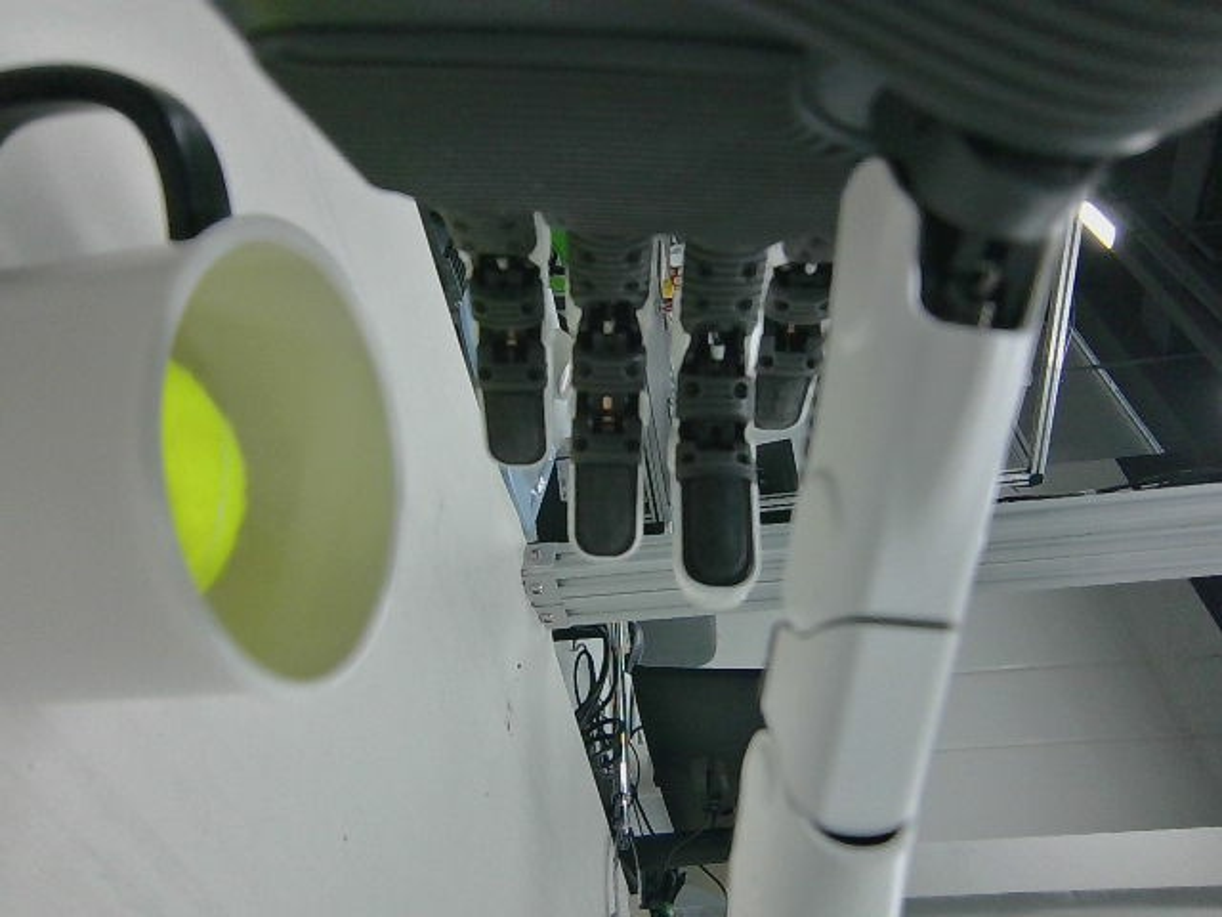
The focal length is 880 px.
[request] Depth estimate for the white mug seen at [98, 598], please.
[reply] approx. 12.9 cm
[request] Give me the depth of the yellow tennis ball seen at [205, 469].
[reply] approx. 16.0 cm
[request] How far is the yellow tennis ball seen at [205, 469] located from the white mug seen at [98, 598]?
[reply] approx. 3.6 cm
